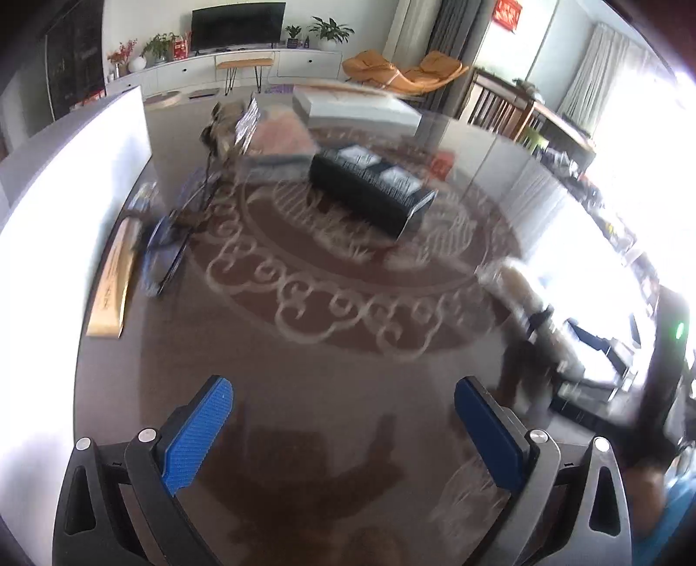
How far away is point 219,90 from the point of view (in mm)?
1678

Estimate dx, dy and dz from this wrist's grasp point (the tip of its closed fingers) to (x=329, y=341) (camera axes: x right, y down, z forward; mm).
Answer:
(-7, -11, 30)

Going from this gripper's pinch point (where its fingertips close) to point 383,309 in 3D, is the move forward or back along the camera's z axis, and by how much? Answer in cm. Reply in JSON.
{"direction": "forward", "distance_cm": 4.9}

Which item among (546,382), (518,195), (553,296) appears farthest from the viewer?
(518,195)

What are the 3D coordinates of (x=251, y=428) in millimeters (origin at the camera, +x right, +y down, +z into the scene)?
(-47, 66, 126)

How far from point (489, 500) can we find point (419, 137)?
0.473 meters

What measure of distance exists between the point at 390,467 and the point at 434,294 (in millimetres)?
127

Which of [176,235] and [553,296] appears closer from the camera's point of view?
[176,235]

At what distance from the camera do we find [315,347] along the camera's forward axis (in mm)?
157

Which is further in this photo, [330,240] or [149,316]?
[330,240]

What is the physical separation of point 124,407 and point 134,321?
0.058 metres

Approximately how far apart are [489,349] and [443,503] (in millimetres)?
115

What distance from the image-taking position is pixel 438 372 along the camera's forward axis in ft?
0.532

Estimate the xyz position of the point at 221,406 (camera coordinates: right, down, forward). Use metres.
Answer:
(-0.051, 0.045, 0.101)

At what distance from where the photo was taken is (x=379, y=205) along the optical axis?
204 millimetres

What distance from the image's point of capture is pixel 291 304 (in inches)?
6.64

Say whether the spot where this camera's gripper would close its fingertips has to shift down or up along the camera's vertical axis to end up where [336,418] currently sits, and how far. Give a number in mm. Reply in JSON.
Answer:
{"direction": "down", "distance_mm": 28}

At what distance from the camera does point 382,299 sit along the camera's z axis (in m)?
0.183

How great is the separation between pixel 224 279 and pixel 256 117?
0.540 feet

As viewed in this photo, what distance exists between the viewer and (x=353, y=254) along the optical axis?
0.200m

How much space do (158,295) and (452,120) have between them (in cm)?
68.3

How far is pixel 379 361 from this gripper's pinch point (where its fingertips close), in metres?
0.037

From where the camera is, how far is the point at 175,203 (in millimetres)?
199

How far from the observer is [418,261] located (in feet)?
0.686

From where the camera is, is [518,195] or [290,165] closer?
[290,165]

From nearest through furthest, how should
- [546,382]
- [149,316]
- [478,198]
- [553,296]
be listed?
[149,316], [546,382], [553,296], [478,198]

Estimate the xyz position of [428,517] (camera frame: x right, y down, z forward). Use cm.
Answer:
(5.0, 12.4, 11.2)
